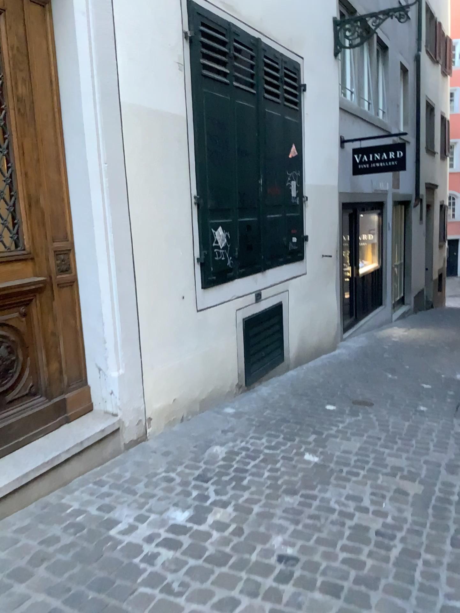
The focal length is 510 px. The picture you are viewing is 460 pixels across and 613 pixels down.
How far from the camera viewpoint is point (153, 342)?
10.9ft

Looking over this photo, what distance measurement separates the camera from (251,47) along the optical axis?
4210 mm

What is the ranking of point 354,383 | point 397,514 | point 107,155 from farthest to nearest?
point 354,383 > point 107,155 > point 397,514

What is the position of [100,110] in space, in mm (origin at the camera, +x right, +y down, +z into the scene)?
(-724, -1100, 2845)

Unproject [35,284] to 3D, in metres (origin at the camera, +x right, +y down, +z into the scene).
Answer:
(-1.05, -0.12, 2.76)

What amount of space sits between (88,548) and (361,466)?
166cm

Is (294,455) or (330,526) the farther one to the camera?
(294,455)

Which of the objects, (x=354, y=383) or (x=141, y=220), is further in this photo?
(x=354, y=383)

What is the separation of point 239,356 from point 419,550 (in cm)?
242

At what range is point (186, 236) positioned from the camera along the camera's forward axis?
11.8 feet

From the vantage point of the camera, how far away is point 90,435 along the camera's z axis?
2873mm

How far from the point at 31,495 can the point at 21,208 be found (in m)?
1.46

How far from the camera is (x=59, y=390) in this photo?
9.72 feet

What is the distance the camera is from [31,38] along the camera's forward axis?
2.63 meters

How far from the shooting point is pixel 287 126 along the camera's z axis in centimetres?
496

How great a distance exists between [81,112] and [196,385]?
2041 mm

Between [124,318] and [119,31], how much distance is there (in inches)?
65.0

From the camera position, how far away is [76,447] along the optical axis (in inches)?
108

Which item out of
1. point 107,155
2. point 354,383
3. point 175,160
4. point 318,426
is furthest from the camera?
point 354,383

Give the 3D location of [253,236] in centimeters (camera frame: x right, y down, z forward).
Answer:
(21, -62, 452)

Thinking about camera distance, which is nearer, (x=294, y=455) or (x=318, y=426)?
(x=294, y=455)

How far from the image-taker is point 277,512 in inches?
98.3

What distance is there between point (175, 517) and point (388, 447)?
64.1 inches
